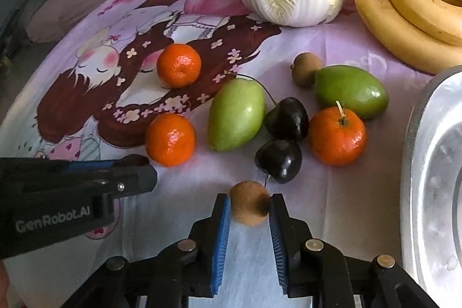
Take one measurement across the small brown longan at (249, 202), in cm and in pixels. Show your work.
Physical size ≈ 2.7 cm
Edge pixels: (246, 180), (254, 226)
Size in the image = √((254 − 246)² + (226 − 180)²) = 47 px
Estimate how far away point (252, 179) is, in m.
0.152
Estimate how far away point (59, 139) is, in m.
0.209
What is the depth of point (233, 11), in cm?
26.1
